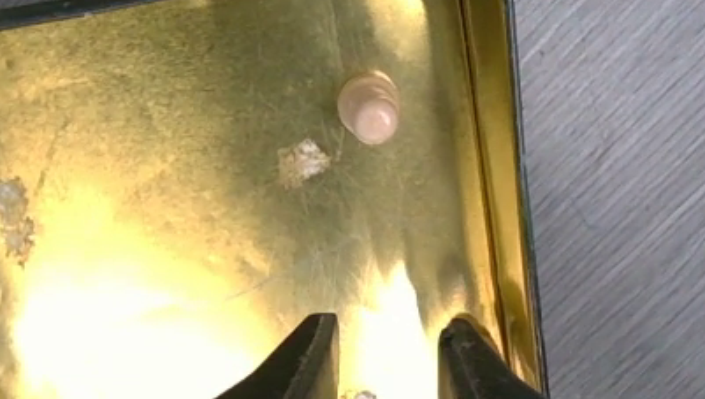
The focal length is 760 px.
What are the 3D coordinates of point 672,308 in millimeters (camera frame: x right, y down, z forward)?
(101, 34, 233)

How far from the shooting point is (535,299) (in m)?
0.171

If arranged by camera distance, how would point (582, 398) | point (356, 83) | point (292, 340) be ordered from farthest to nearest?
point (582, 398) > point (356, 83) > point (292, 340)

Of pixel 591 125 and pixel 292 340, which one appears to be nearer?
pixel 292 340

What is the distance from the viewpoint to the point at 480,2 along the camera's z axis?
0.552 feet

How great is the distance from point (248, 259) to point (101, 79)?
0.060 metres

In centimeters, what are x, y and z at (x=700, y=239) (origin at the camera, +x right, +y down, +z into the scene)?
(10.7, 1.2, 22.7)

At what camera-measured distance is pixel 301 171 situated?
8.20 inches

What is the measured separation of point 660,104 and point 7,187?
0.179 meters

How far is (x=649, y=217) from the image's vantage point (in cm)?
22.3

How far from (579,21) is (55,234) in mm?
152

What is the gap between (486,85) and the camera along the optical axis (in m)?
0.184

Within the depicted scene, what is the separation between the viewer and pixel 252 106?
202 mm

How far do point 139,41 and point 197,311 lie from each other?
0.248 ft

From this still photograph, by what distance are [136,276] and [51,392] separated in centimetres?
4.5

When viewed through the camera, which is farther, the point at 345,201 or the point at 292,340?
the point at 345,201

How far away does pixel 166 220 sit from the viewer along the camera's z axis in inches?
8.25

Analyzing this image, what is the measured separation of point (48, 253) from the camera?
0.688 feet

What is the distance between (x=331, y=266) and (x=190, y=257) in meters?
0.039

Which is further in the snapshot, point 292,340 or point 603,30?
point 603,30

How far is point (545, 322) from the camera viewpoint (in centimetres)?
23.1

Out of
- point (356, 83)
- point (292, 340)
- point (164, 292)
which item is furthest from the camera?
point (164, 292)

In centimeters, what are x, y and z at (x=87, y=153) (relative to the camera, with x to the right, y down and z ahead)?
(-6.9, -1.2, 20.3)
